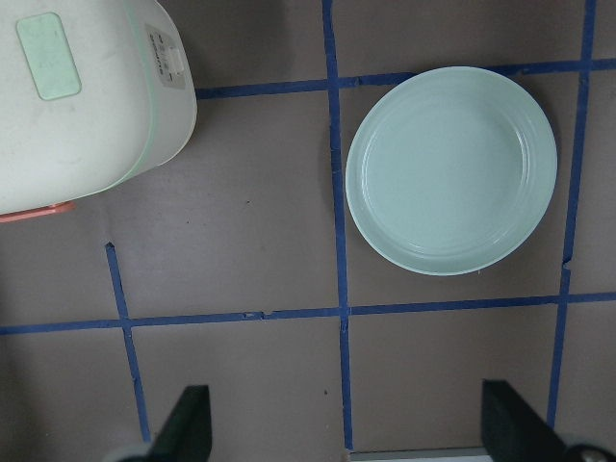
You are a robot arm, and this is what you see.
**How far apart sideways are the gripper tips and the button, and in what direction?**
157 mm left.

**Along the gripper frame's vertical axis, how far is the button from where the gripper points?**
155 mm up.

